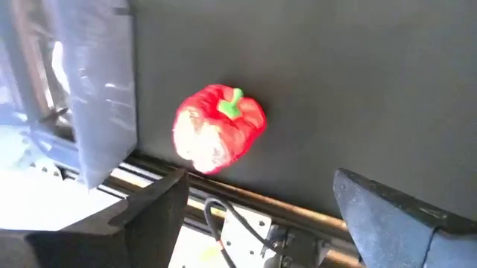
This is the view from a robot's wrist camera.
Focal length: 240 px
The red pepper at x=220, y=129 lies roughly 3 inches from the fingertips.
